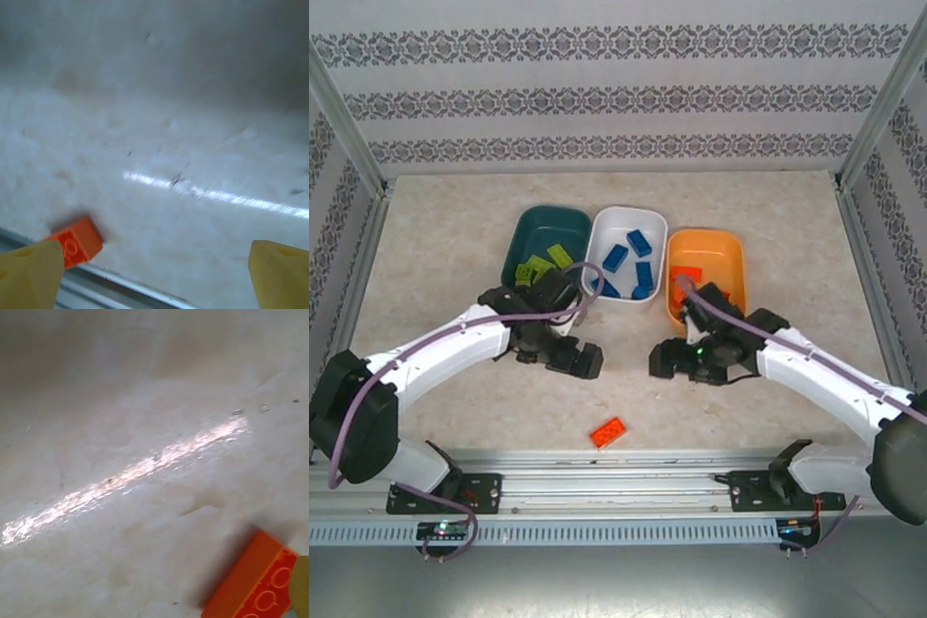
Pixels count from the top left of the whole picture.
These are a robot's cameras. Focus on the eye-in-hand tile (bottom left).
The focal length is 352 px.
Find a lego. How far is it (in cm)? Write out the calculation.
Position in the image: (250, 596)
Edge pixels: (225, 574), (282, 615)
Size in the image = sqrt((282 - 225)**2 + (615 - 574)**2) = 70 px
True size ~ 3.9 cm
Distance = focal length * true size / size in the image = 352 * 3.9 / 70 = 19.6 cm
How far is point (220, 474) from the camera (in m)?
0.191
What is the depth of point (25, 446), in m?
0.161
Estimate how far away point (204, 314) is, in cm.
16.6
